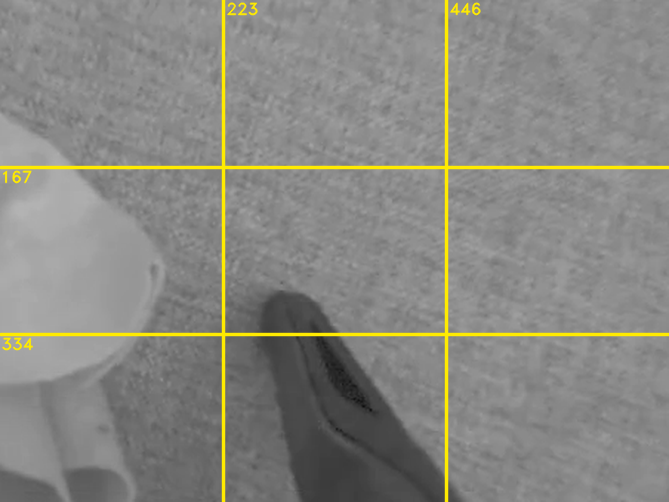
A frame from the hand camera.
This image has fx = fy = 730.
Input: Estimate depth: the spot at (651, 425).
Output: 4.8 in
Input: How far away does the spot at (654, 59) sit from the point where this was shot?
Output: 5.1 in
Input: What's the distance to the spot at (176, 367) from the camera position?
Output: 4.0 in
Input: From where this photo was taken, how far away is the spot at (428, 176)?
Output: 4.5 in
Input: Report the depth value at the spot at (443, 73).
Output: 4.6 in
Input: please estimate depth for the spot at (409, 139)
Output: 4.5 in
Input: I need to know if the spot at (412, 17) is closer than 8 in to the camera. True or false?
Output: True
